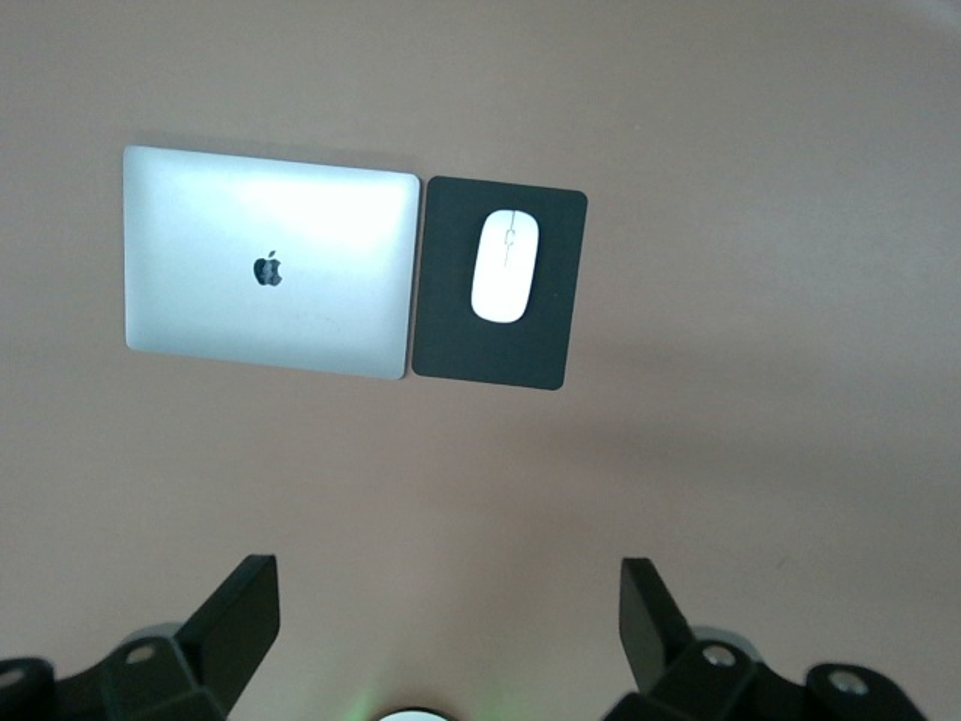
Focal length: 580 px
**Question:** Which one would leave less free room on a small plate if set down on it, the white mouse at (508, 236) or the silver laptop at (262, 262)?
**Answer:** the silver laptop

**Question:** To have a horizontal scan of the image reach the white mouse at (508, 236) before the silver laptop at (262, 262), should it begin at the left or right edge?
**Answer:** right

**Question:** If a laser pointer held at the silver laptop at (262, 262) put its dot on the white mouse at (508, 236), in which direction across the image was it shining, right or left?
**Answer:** right

